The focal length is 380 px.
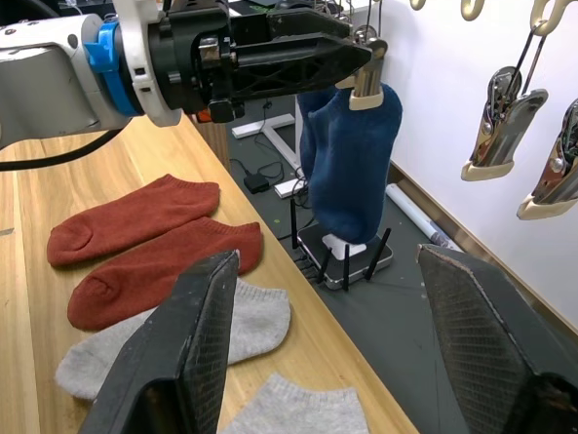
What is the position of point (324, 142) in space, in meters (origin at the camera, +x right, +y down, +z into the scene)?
(0.035, -0.074, 0.382)

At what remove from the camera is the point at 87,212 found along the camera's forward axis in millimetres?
448

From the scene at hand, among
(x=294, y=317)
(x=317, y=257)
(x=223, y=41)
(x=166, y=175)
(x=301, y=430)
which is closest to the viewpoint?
(x=223, y=41)

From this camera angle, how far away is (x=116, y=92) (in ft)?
0.706

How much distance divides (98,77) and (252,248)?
0.231 metres

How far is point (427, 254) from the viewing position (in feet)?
0.340

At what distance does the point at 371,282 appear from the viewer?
3.640 ft

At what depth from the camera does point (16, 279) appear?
0.391 m

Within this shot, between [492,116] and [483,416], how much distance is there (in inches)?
6.61

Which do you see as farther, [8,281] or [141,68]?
[8,281]

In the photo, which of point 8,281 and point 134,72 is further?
point 8,281

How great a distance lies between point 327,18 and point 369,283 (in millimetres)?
960

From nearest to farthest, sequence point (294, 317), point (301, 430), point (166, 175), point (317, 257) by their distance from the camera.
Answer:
point (301, 430) → point (294, 317) → point (166, 175) → point (317, 257)

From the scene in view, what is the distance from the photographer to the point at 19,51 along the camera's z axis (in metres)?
0.194

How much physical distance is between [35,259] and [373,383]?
368 millimetres

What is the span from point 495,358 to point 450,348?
0.82 inches

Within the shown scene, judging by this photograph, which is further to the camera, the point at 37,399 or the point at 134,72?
the point at 37,399

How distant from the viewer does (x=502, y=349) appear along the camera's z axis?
6.4cm

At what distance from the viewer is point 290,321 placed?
1.143ft

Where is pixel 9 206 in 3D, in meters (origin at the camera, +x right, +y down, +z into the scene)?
(-0.348, -0.013, 0.474)

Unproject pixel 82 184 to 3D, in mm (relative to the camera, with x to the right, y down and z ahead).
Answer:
(-271, -42, 499)

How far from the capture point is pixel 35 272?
0.398 metres

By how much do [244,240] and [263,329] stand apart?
105 mm
